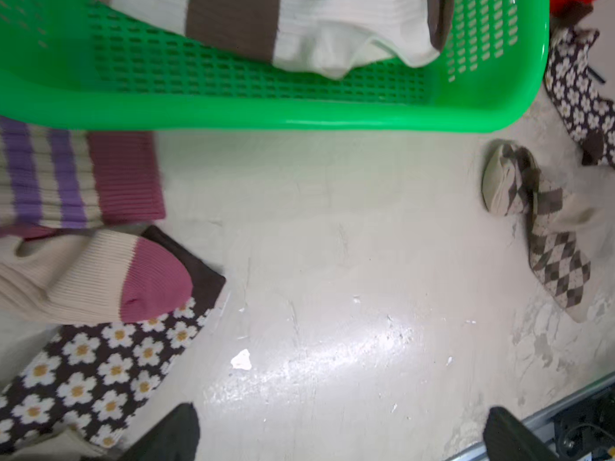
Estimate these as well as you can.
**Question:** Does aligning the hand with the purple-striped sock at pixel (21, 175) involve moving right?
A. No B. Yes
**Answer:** A.

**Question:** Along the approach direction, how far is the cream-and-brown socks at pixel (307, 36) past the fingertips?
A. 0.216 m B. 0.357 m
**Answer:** A.

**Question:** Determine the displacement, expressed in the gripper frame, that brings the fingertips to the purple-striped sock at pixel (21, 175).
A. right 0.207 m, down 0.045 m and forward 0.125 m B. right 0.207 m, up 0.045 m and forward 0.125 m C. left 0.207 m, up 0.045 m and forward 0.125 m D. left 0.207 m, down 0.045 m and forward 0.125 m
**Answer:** C.

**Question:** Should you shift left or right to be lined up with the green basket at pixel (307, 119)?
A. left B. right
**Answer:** A.

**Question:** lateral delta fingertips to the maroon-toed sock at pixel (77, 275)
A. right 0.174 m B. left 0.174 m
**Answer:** B.

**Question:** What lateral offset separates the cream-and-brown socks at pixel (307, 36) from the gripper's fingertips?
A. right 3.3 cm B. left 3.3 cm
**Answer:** B.

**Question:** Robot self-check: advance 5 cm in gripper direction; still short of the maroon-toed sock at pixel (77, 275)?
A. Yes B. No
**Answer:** A.

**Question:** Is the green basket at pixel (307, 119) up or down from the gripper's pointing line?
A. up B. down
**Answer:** A.

